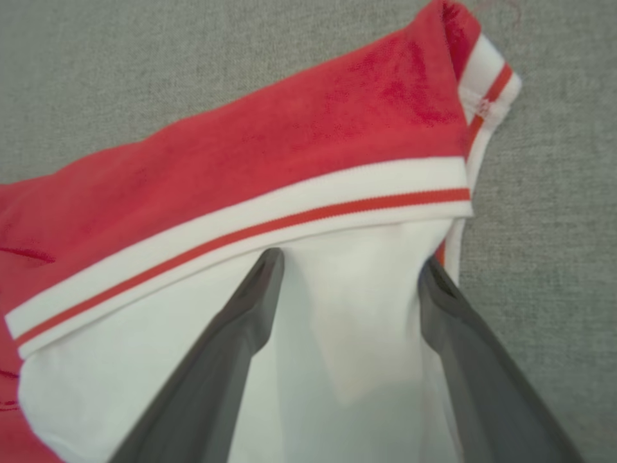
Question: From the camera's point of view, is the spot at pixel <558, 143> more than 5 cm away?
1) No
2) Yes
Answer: 2

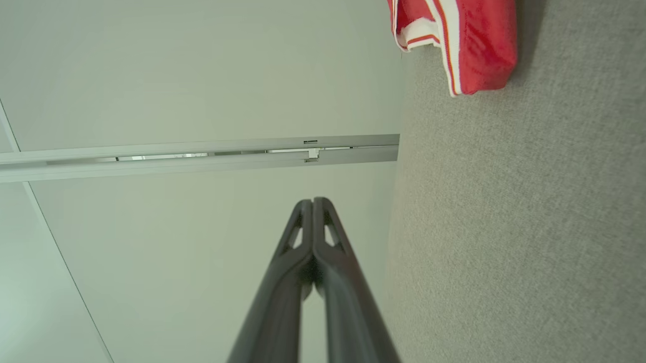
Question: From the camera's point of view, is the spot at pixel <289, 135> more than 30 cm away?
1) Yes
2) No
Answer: 1

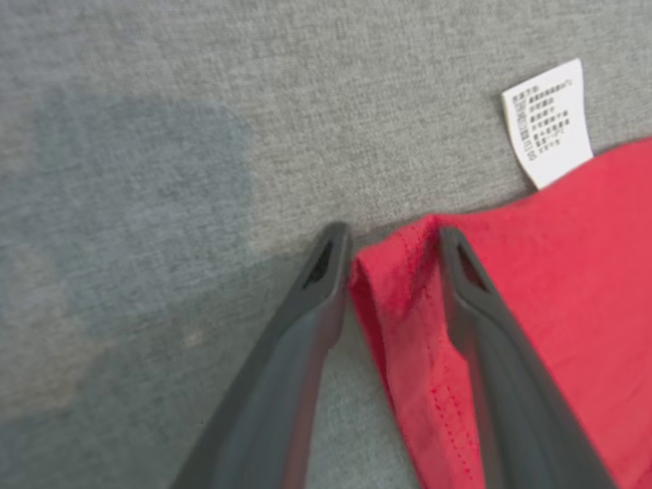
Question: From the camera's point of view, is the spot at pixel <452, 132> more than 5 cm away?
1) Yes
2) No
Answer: 1

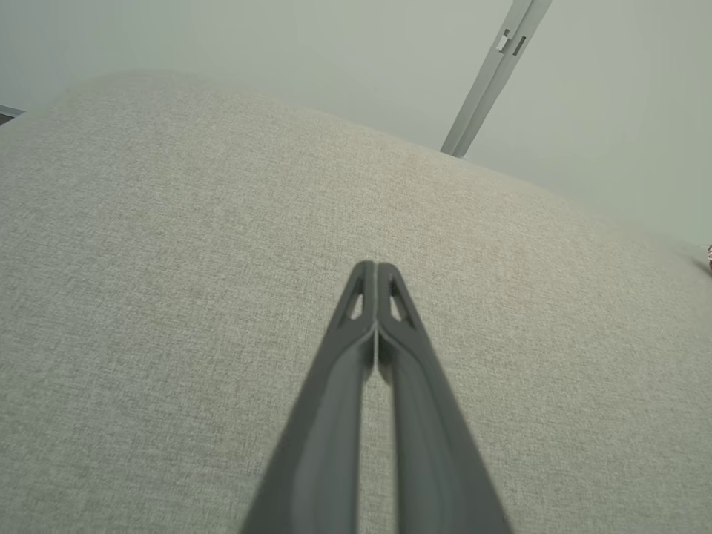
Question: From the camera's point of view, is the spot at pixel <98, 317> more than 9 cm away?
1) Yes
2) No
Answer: 1

